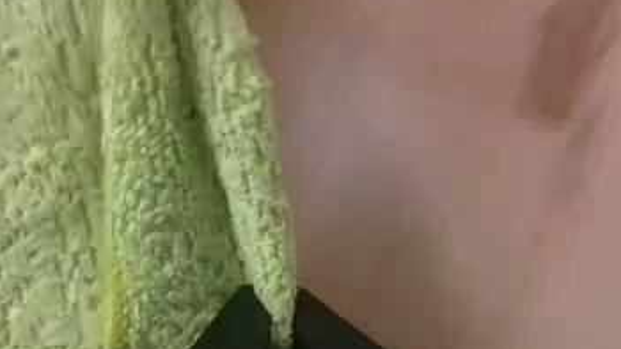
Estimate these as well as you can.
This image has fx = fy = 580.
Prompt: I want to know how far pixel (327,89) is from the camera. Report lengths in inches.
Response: 5 in.

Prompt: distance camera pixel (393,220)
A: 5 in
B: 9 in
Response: A

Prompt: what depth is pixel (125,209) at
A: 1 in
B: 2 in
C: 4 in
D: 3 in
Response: C

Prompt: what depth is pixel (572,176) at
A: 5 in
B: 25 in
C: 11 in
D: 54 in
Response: A

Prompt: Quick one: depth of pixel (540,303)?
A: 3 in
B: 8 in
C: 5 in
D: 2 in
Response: C

